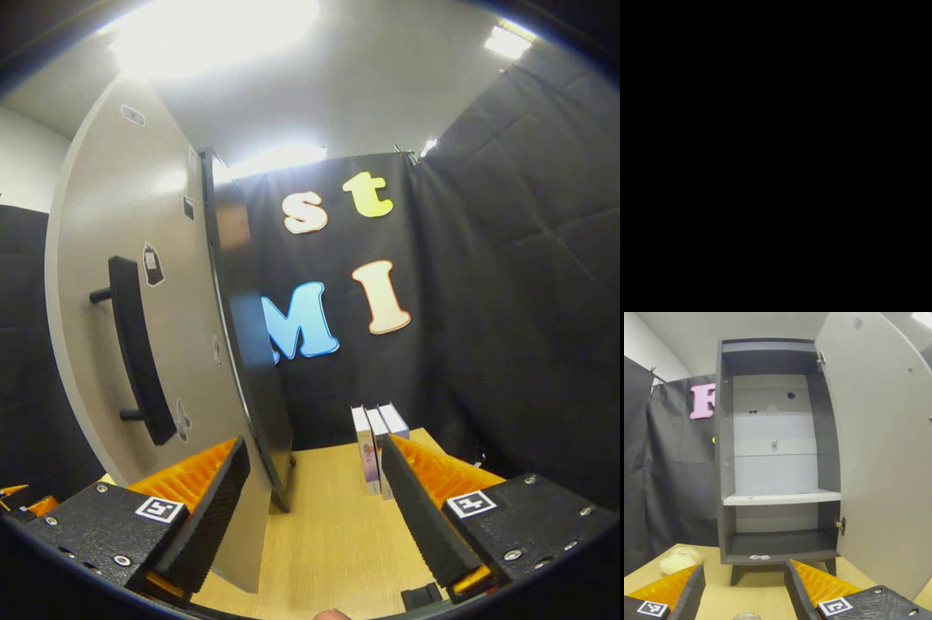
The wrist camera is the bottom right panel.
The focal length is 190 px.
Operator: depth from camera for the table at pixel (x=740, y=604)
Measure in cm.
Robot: about 39.8 cm
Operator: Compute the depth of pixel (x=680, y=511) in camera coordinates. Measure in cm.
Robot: about 100.3 cm
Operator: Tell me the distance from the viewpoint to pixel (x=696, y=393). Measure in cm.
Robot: about 124.9 cm
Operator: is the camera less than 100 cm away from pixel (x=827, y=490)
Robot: yes
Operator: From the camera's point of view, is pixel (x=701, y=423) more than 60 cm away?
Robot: yes
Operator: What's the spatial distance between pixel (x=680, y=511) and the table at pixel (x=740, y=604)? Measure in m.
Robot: about 0.805 m
